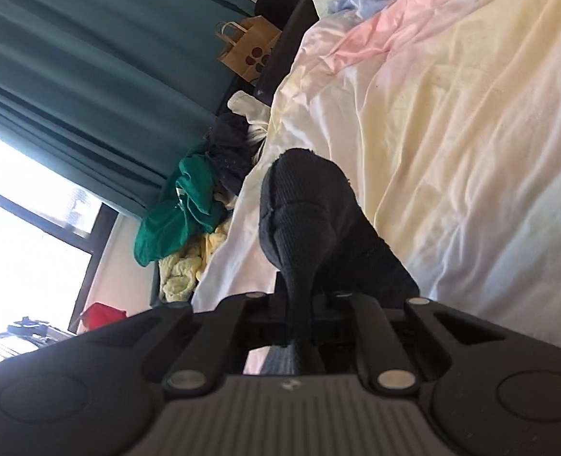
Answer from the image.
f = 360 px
- Find the depth of the spot at column 127, row 87. (in m) Answer in JSON.
- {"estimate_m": 1.52}
- The spot at column 267, row 114 is it farther from camera than the spot at column 83, row 259? Answer in JSON.
- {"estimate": false}
- Distance of the spot at column 68, row 8 from the lens in m? Answer in JSON.
- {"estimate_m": 1.34}
- Depth reading at the spot at column 30, row 215 in m? Answer in JSON.
- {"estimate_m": 1.57}
- What distance separates the spot at column 90, row 191 from the camera in m? Answer in JSON.
- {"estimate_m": 1.49}
